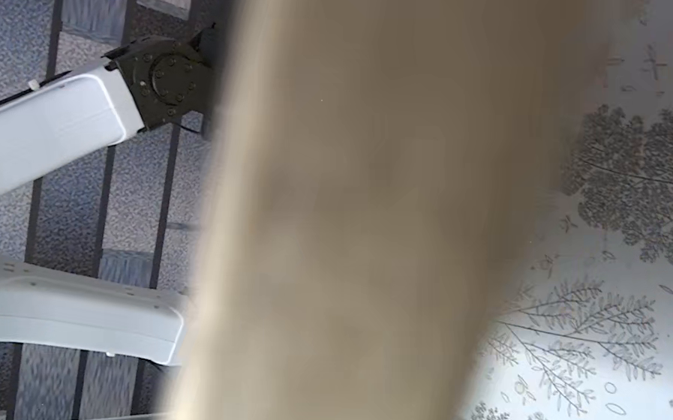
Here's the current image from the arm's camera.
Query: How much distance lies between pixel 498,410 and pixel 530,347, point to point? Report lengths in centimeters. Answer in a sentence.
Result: That's roughly 5 centimetres.
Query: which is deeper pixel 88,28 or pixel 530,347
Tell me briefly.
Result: Pixel 88,28, I'd say.
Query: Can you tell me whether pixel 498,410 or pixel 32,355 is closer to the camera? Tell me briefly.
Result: Pixel 498,410.
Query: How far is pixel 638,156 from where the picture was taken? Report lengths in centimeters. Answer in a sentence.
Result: The depth is 31 centimetres.
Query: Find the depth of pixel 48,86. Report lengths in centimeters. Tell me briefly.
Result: About 37 centimetres.
